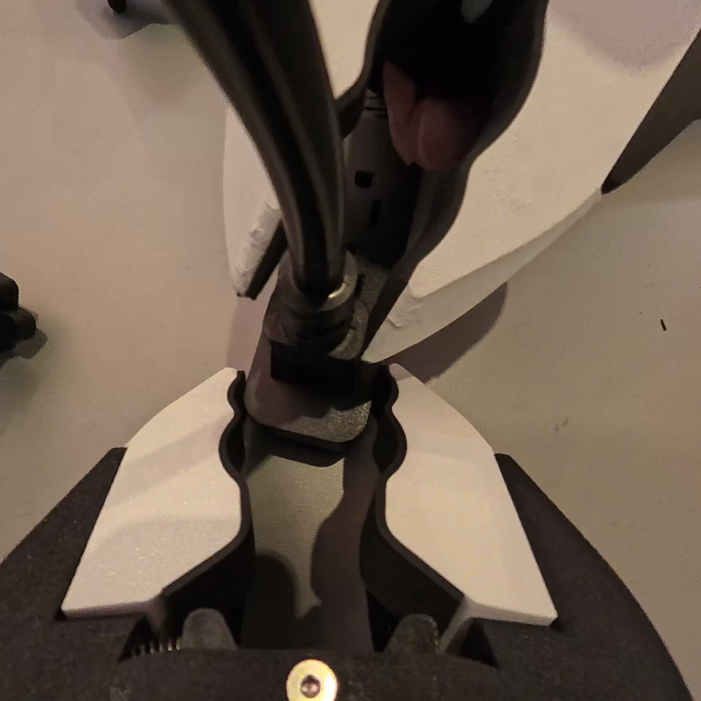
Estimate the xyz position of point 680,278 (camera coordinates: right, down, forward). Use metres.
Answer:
(0.129, -0.026, 0.179)

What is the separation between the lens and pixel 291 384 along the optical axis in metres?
0.12

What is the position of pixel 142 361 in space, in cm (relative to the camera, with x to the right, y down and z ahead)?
(-7.6, 0.5, 14.3)

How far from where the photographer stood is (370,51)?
7.7cm

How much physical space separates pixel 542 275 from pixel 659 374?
5.6 centimetres

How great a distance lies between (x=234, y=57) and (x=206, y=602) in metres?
0.07

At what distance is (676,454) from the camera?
0.499 ft

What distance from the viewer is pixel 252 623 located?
116 millimetres

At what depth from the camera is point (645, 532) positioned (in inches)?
5.54

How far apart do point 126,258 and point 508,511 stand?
15.6 centimetres

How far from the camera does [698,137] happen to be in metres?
0.21

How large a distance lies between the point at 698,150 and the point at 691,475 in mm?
143

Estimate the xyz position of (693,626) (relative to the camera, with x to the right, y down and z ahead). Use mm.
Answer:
(109, 89, 131)

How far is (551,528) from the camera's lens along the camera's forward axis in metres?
0.07

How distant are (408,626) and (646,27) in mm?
106

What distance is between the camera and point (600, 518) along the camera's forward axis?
0.14m

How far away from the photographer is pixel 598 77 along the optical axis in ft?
0.27
